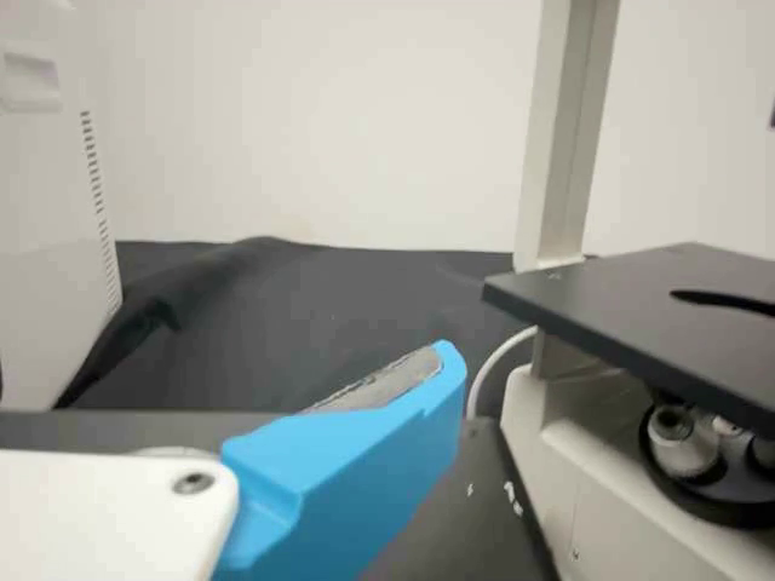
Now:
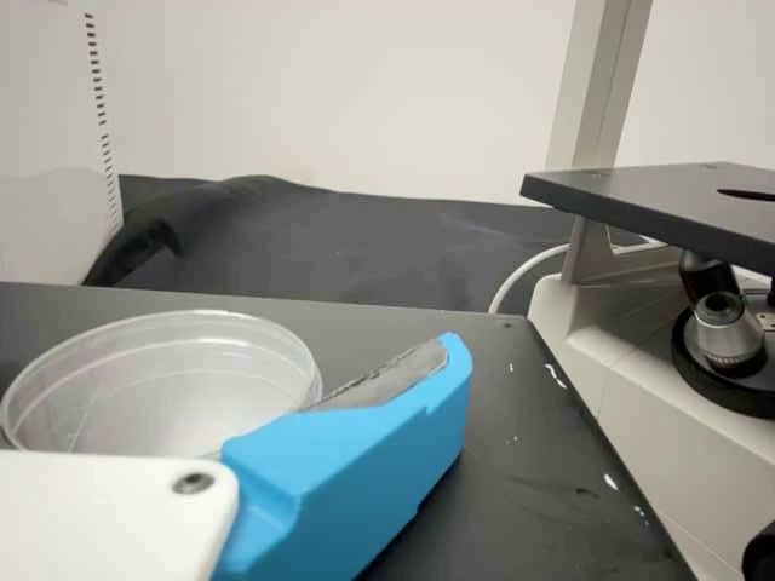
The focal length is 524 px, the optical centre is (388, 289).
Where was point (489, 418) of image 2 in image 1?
[440, 559]
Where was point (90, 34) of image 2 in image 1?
[86, 130]
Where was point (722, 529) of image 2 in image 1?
out of view
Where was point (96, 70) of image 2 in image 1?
[93, 163]
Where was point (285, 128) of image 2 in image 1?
[283, 190]
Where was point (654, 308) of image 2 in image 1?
[627, 396]
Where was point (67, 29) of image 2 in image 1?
[63, 130]
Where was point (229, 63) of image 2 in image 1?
[228, 132]
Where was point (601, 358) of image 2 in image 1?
[573, 456]
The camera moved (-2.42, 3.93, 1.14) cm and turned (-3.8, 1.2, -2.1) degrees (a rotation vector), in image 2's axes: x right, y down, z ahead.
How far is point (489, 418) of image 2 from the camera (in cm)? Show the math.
In image 1: (440, 559)
Lens distortion: small
Corrected for the turn = (440, 559) rotated by (3.8, -1.2, 2.1) degrees = (419, 517)
Shift in y = 517 - 418 = 99 px
Pixels from centre = 517 - 289 = 228 px
Depth = (focal length * move down - pixels from centre * move ahead) / shift = (524 * 3.93 - 228 * 1.14) / 99 = (2059.32 - 259.92) / 99 = 1799.4 / 99 = 18.2 cm
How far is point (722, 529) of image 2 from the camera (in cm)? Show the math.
In image 1: out of view, so can't triangulate
Depth by eye ≈ 24.6 cm
